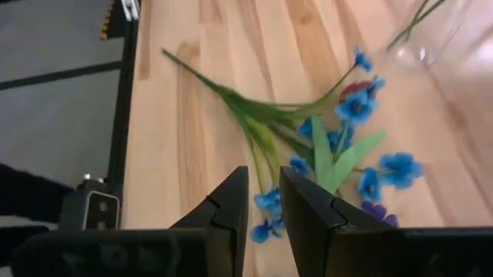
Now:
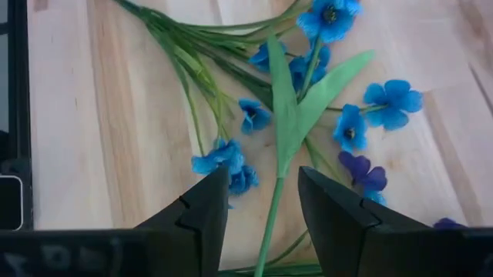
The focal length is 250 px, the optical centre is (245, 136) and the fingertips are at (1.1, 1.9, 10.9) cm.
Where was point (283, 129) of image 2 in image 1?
[321, 181]
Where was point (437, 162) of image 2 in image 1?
[436, 215]
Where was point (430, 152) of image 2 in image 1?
[430, 208]
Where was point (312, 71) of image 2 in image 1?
[342, 142]
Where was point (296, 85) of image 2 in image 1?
[332, 151]
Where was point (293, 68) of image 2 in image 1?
[330, 139]
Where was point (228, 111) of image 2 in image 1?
[280, 164]
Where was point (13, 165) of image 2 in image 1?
[111, 188]
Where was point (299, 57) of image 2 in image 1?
[333, 131]
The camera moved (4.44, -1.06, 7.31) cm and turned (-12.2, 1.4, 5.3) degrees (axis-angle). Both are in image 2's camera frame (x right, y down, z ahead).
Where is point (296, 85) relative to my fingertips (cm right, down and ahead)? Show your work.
Same point in image 1: (332, 151)
Lens distortion: small
Without the rotation = (332, 151) rotated by (12.2, -1.4, -5.3) degrees = (325, 90)
Parallax in x = 325 - 296 = 29 px
Pixels from centre = 325 - 245 = 80 px
Depth = (focal length · move right - pixels from centre · move ahead) / parallax = (250 · 4.44 - 80 · 7.31) / 29 = (1110 - 584.8) / 29 = 525.2 / 29 = 18.1 cm
Right of the camera = (x - centre x) · depth / focal length = (296 - 245) · 18.1 / 250 = 3.7 cm
Down from the camera = (y - centre y) · depth / focal length = (85 - 136) · 18.1 / 250 = -3.7 cm
From the fingertips = (right, down, depth) - fingertips = (3.7, -3.7, 18.1) - (1.1, 1.9, 10.9) = (2.6, -5.6, 7.2) cm
Between the fingers? no
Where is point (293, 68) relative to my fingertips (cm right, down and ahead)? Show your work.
Same point in image 1: (330, 139)
Lens distortion: small
Without the rotation = (330, 139) rotated by (12.2, -1.4, -5.3) degrees = (323, 78)
Parallax in x = 323 - 293 = 30 px
Pixels from centre = 323 - 245 = 78 px
Depth = (focal length · move right - pixels from centre · move ahead) / parallax = (250 · 4.44 - 78 · 7.31) / 30 = (1110 - 570.18) / 30 = 539.82 / 30 = 18.0 cm
Right of the camera = (x - centre x) · depth / focal length = (293 - 245) · 18.0 / 250 = 3.5 cm
Down from the camera = (y - centre y) · depth / focal length = (68 - 136) · 18.0 / 250 = -4.9 cm
From the fingertips = (right, down, depth) - fingertips = (3.5, -4.9, 18.0) - (1.1, 1.9, 10.9) = (2.4, -6.8, 7.1) cm
Between the fingers? no
